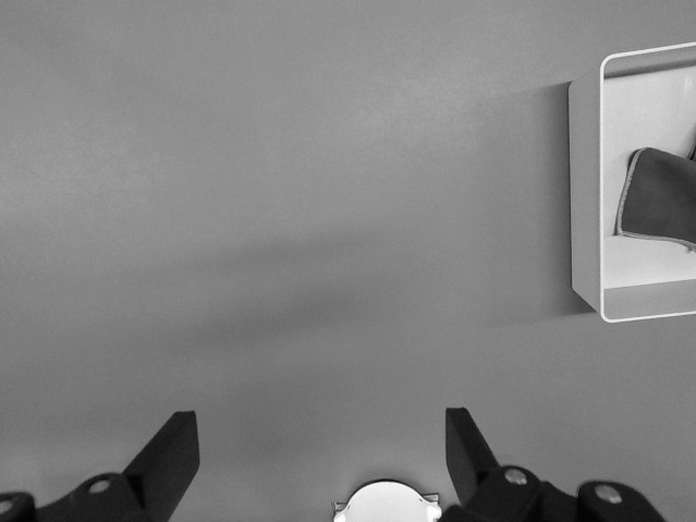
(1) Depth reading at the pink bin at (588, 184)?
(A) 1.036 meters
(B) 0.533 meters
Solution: B
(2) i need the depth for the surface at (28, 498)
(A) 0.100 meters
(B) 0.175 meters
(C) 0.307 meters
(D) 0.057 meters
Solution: A
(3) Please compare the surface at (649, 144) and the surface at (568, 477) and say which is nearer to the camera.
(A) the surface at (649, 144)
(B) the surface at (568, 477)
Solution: A
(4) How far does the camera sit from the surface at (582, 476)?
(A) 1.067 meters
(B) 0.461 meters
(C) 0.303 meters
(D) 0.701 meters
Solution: D
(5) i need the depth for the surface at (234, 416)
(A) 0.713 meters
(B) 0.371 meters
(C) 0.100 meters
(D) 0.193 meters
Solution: A
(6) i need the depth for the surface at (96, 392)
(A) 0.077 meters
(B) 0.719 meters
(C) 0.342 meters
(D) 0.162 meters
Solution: B
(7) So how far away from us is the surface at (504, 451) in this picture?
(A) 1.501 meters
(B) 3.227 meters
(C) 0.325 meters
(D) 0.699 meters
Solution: D
